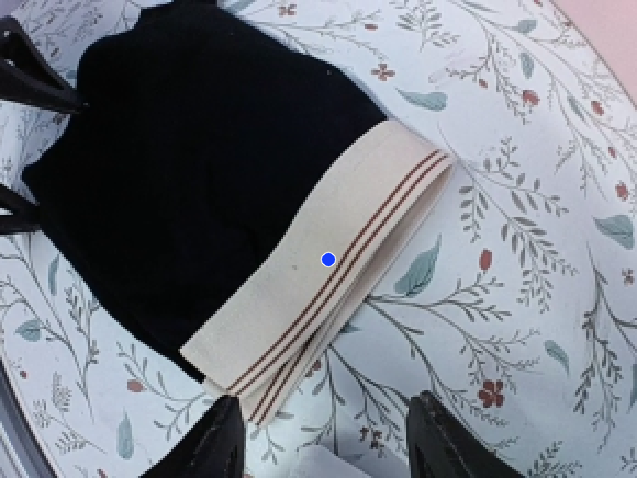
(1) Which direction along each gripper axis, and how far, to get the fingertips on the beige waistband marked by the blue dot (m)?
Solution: right by 0.002, up by 0.020, forward by 0.059
